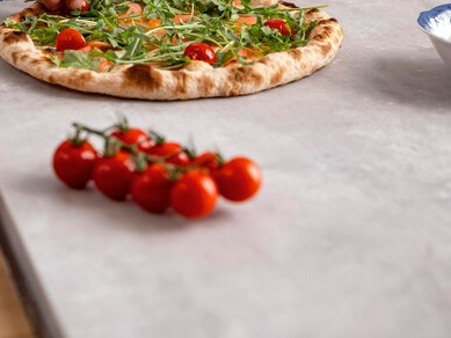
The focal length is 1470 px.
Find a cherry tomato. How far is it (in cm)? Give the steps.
Location: (194, 195)
Edges: (182, 214), (206, 173)
Size in pixels = √((206 - 182)² + (214 - 173)²) = 48 px
Actual size ≈ 3.1 cm
Distance from the camera = focal length · actual size / size in pixels = 1470 · 3.1 / 48 = 94.9 cm
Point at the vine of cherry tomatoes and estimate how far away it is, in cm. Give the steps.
Location: (153, 170)
Edges: (53, 154), (257, 189)
Size in pixels = √((257 - 53)² + (189 - 154)²) = 207 px
Actual size ≈ 13.8 cm
Distance from the camera = focal length · actual size / size in pixels = 1470 · 13.8 / 207 = 98.0 cm
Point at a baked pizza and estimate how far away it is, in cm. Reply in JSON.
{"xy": [171, 43], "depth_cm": 126.8}
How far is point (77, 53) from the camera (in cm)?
122.0
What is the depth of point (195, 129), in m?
1.121
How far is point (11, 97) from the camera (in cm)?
118.4
